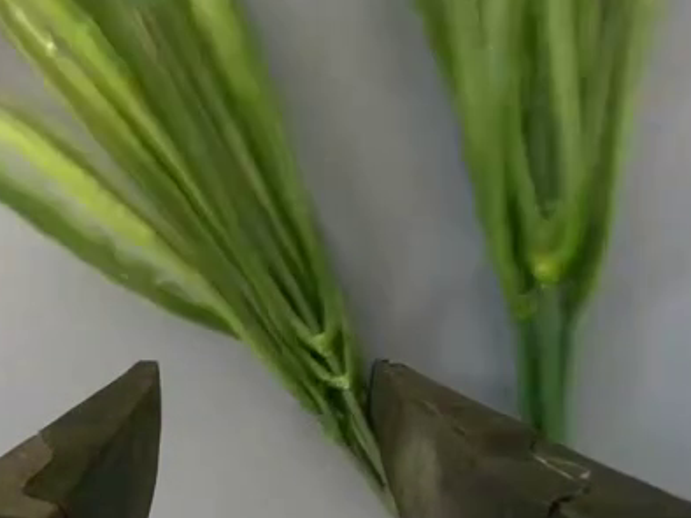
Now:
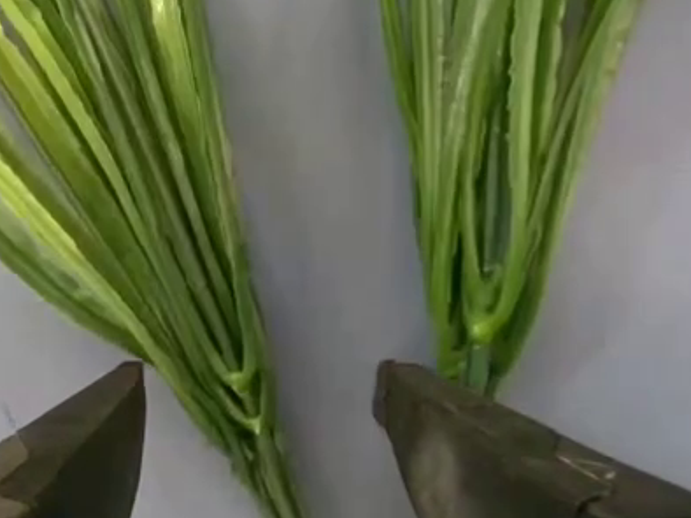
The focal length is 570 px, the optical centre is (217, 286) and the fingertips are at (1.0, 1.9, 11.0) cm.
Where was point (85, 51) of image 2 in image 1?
[137, 50]
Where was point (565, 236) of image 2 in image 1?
[631, 155]
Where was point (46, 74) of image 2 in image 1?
[103, 79]
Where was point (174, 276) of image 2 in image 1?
[251, 254]
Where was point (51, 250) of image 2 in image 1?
[127, 242]
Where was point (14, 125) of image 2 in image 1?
[79, 132]
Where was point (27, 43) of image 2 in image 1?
[82, 51]
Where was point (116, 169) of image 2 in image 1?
[181, 159]
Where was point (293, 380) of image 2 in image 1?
[377, 338]
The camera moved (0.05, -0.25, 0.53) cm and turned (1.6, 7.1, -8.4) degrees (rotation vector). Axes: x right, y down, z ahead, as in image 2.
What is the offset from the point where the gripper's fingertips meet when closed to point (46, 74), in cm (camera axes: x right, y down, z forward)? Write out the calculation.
Match in image 1: (103, 79)
Lens distortion: small, but the parallax is too slight for a reliable depth
Estimated depth ≈ 10.1 cm
Right of the camera = (x − centre x) × depth / focal length = (46 − 217) × 10.1 / 570 = -3.0 cm
Down from the camera = (y − centre y) × depth / focal length = (74 − 286) × 10.1 / 570 = -3.8 cm
From the fingertips = (right, down, depth) − fingertips = (-3.0, -3.8, 10.1) − (1.0, 1.9, 11.0) = (-4.0, -5.7, -0.9) cm
If I closed now, would that point be between the fingertips? no
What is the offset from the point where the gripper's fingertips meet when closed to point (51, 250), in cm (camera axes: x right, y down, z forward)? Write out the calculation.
Match in image 1: (127, 242)
Lens distortion: small, but the parallax is too slight for a reliable depth
Estimated depth ≈ 10.8 cm
Right of the camera = (x − centre x) × depth / focal length = (51 − 217) × 10.8 / 570 = -3.1 cm
Down from the camera = (y − centre y) × depth / focal length = (250 − 286) × 10.8 / 570 = -0.7 cm
From the fingertips = (right, down, depth) − fingertips = (-3.1, -0.7, 10.8) − (1.0, 1.9, 11.0) = (-4.1, -2.6, -0.2) cm
If I closed now, would that point be between the fingertips? no
